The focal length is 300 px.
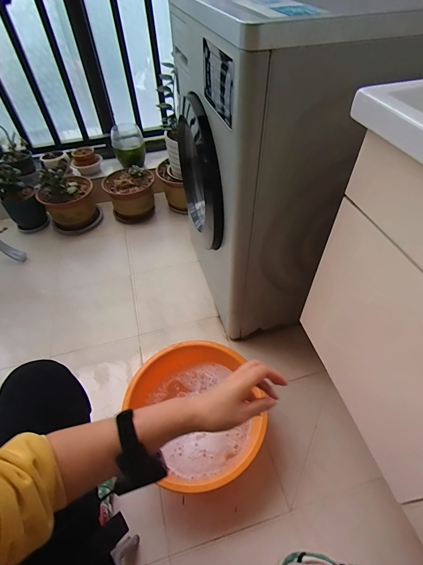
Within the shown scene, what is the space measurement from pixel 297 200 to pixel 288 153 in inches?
4.40

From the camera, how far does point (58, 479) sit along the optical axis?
330 mm

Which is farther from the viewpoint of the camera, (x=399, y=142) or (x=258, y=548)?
(x=258, y=548)

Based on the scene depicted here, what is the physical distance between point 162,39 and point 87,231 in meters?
0.877

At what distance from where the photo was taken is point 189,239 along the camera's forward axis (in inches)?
52.12

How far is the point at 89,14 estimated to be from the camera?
119.0 cm

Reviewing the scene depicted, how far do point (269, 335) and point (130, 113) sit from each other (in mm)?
1303

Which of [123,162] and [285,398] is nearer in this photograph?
[285,398]

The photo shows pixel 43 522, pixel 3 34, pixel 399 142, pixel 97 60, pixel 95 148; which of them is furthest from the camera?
pixel 95 148

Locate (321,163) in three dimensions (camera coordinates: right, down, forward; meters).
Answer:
(0.216, -0.232, 0.579)

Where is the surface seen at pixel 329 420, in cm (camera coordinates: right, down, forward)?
(32.4, 37.8, 81.0)

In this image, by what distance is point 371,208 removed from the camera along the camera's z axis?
43.5 centimetres

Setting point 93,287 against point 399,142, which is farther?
point 93,287

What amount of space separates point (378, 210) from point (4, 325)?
1.475 metres

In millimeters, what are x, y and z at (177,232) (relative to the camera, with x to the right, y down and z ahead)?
(-159, -228, 1362)

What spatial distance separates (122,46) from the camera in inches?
47.18

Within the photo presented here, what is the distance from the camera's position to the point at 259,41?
0.411m

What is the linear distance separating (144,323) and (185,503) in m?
0.582

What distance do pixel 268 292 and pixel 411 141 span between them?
1.743ft

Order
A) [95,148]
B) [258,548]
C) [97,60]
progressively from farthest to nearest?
[95,148]
[97,60]
[258,548]

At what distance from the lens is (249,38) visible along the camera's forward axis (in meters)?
0.408

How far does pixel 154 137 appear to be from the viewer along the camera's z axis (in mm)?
1448

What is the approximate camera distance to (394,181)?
38.6cm
